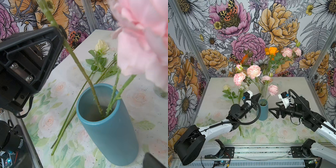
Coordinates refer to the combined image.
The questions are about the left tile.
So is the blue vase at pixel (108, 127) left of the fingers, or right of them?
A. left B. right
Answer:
B. right
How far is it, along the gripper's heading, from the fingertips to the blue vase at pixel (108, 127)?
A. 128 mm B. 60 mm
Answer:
B. 60 mm
